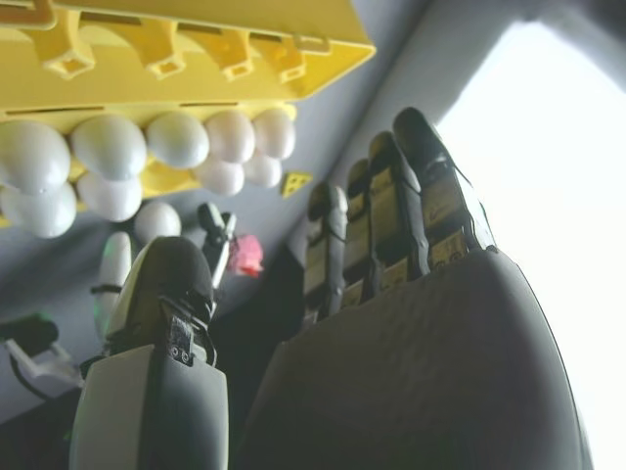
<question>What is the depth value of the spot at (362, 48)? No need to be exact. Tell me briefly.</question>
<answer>Estimated at 23cm.</answer>
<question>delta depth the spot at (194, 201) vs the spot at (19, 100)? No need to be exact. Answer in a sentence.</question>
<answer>That's about 22cm.</answer>
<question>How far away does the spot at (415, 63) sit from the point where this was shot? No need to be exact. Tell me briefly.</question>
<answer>Roughly 38cm from the viewpoint.</answer>
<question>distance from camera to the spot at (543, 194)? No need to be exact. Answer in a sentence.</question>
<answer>That's 35cm.</answer>
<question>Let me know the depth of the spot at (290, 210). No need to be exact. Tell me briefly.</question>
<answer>Looks like 57cm.</answer>
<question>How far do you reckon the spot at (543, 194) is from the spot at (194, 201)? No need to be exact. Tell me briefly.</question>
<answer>Estimated: 40cm.</answer>
